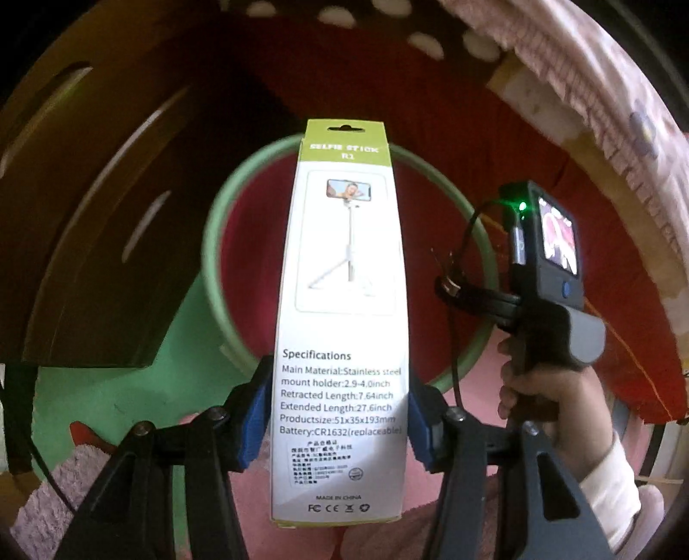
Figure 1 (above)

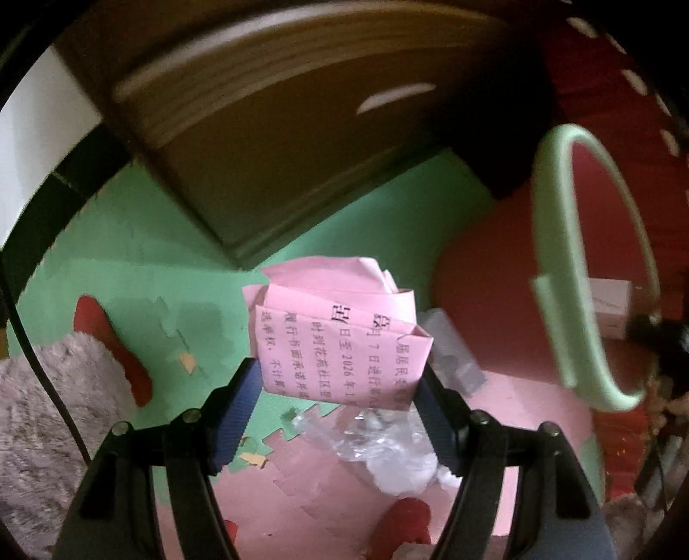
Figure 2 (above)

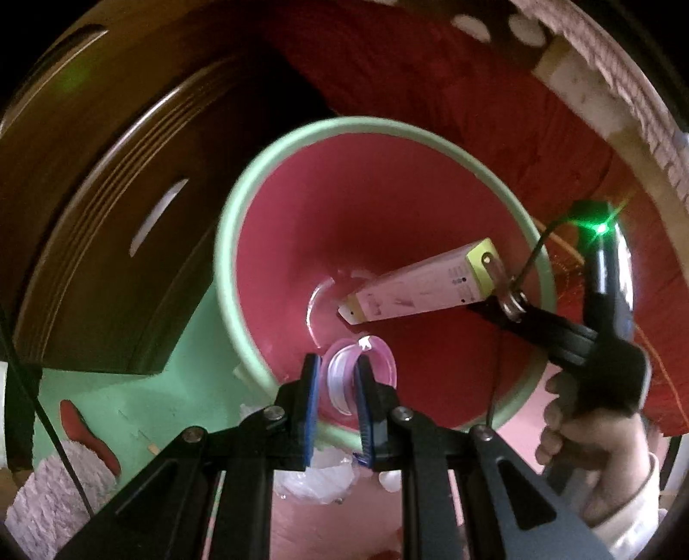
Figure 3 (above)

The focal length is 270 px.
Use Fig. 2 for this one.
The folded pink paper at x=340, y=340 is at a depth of 4.1 inches.
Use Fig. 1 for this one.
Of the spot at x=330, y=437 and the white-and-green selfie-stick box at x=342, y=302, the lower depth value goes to the spot at x=330, y=437.
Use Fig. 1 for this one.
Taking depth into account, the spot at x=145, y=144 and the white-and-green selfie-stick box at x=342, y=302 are 9.5 inches apart.
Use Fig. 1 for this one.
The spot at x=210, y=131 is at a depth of 9.9 inches.
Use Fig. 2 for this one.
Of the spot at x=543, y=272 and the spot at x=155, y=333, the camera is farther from the spot at x=155, y=333.
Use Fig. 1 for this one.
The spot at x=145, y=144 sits 6.7 inches from the camera.
